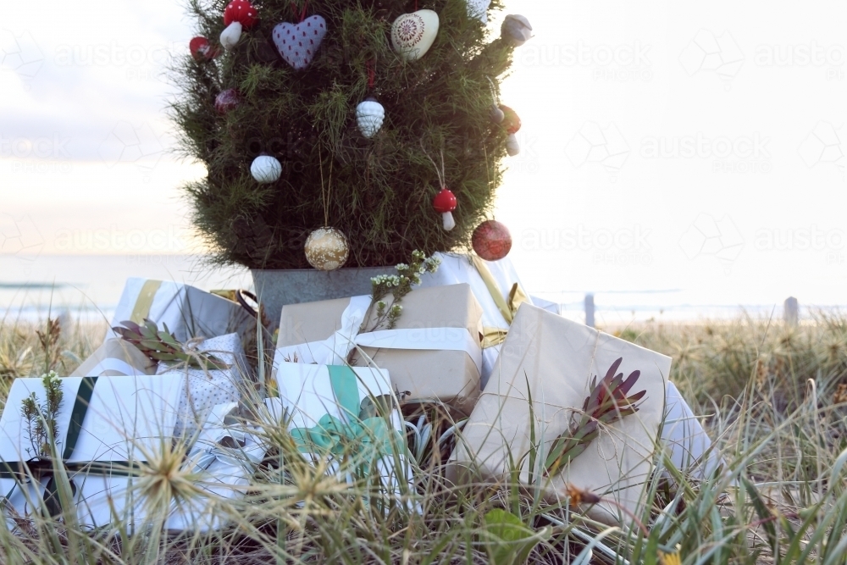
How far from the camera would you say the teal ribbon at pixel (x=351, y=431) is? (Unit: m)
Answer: 1.15
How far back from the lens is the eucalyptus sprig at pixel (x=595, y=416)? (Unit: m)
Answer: 1.19
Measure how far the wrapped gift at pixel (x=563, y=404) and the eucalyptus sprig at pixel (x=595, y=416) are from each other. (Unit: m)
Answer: 0.06
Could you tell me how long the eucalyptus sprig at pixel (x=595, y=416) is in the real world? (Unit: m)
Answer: 0.17
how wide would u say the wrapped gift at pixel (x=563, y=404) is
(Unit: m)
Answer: 0.24
